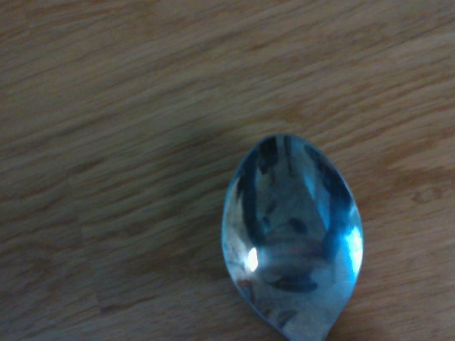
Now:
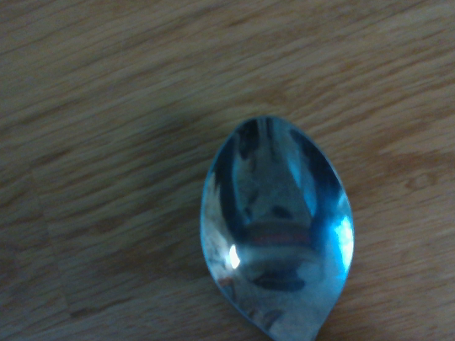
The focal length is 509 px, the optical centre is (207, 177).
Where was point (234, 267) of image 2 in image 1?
[252, 270]
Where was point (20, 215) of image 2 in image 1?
[57, 218]
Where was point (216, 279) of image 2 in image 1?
[235, 280]
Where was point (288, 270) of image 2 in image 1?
[302, 274]
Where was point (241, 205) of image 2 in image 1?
[260, 214]
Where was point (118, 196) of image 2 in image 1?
[146, 203]
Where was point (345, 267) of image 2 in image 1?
[355, 272]
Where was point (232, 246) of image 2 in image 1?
[251, 251]
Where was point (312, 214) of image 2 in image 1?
[324, 223]
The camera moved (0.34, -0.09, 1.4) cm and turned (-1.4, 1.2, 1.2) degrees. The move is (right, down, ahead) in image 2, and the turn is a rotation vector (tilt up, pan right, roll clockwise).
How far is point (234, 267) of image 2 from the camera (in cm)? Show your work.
Same point in image 1: (252, 270)
Lens distortion: small
With the camera's turn undone = (252, 270) rotated by (1.4, -1.2, -1.2) degrees = (243, 256)
Disparity in y = 256 - 267 = -11 px
Pixels from centre = 256 - 177 = 79 px
Depth = (focal length * move down - pixels from centre * move ahead) / disparity = (509 * (-0.09) - 79 * 1.4) / (-11) = (-45.81 - 110.6) / (-11) = -156.41 / (-11) = 14.2 cm
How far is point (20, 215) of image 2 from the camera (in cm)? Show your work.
Same point in image 1: (57, 218)
Lens distortion: small
With the camera's turn undone = (57, 218) rotated by (1.4, -1.2, -1.2) degrees = (46, 209)
Disparity in x = 46 - 20 = 26 px
Pixels from centre = 46 - 207 = -161 px
Depth = (focal length * move right - pixels from centre * move ahead) / disparity = (509 * 0.34 - (-161) * 1.4) / 26 = (173.06 - (-225.4)) / 26 = 398.46 / 26 = 15.3 cm
